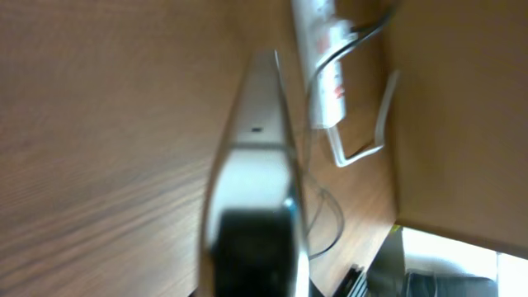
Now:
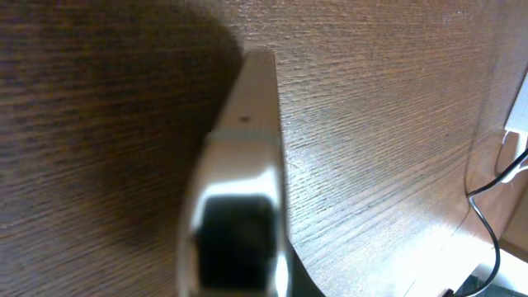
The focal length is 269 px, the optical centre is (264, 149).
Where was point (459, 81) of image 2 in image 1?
[238, 99]
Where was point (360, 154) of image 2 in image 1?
[162, 147]
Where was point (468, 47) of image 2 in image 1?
[233, 79]
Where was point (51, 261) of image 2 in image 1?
out of view
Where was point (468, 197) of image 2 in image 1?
[313, 179]
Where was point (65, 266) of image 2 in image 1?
out of view
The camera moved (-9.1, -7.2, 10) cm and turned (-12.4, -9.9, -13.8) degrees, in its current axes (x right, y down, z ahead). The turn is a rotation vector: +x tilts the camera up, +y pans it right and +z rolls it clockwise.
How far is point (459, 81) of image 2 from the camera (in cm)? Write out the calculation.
Match in image 1: (238, 99)
Lens distortion: small
Without the rotation = (238, 99) rotated by (12.4, 9.9, 13.8) degrees = (305, 36)
Shift in x = 305 - 459 = -154 px
Pixels from centre = 305 - 264 = 41 px
Depth = (focal length * move right - pixels from centre * move ahead) / shift = (269 * (-9.1) - 41 * 10) / (-154) = (-2447.9 - 410) / (-154) = -2857.9 / (-154) = 18.6 cm
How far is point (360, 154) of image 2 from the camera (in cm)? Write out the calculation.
Match in image 1: (162, 147)
Lens distortion: small
Without the rotation = (162, 147) rotated by (12.4, 9.9, 13.8) degrees = (220, 71)
Shift in x = 220 - 360 = -140 px
Pixels from centre = 220 - 264 = -44 px
Depth = (focal length * move right - pixels from centre * move ahead) / shift = (269 * (-9.1) - (-44) * 10) / (-140) = (-2447.9 - (-440)) / (-140) = -2007.9 / (-140) = 14.3 cm
